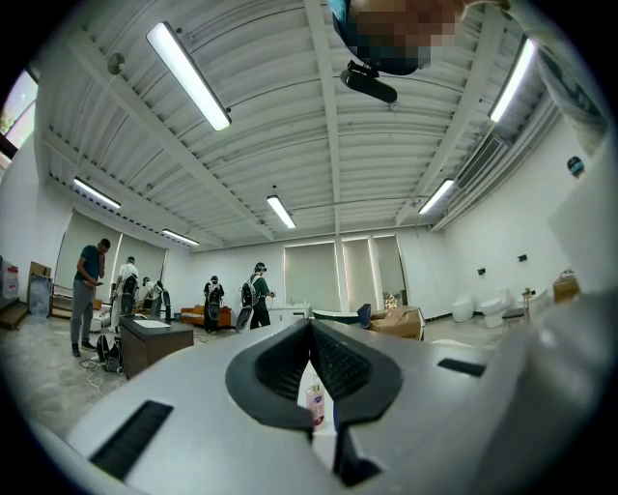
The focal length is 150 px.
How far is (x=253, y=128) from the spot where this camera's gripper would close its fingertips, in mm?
2101

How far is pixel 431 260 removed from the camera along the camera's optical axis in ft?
11.70

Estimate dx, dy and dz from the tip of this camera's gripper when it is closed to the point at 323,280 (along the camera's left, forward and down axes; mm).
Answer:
(-442, 4083, 937)

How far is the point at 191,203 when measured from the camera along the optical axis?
2662 millimetres

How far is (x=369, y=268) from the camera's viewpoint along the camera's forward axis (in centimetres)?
404.5

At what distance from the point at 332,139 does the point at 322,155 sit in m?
0.44

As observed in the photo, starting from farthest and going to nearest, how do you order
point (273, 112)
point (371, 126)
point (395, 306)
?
point (395, 306)
point (371, 126)
point (273, 112)

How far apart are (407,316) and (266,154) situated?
3.41 meters

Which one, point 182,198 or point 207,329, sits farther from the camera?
point 207,329

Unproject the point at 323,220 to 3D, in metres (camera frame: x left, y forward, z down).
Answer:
(-0.442, 3.897, -0.707)

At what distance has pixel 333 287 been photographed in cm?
407.4

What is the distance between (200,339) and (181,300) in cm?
289.1

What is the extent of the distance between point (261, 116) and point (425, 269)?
5.03 metres

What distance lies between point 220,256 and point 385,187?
18.282 ft

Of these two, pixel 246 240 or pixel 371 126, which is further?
pixel 246 240

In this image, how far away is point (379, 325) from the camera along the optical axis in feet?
7.21

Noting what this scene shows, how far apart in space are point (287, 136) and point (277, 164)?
50.0cm

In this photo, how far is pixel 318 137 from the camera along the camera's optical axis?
1632 mm

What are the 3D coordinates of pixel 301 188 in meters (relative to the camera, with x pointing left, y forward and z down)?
(0.108, 2.592, -1.092)

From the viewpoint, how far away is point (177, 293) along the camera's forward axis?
4284 mm

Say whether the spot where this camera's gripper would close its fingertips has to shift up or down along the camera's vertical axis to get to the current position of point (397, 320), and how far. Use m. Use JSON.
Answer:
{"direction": "down", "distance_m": 1.201}

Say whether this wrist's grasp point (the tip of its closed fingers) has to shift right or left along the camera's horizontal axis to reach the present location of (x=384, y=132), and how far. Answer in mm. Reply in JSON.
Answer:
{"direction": "right", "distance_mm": 1002}

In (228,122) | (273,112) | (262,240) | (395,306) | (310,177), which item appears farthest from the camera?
(262,240)

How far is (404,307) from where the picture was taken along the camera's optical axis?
2.35 metres

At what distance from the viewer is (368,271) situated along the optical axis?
13.234 ft

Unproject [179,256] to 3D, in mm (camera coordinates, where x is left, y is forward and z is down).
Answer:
(5000, 4611, 377)

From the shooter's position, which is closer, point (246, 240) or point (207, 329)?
point (207, 329)
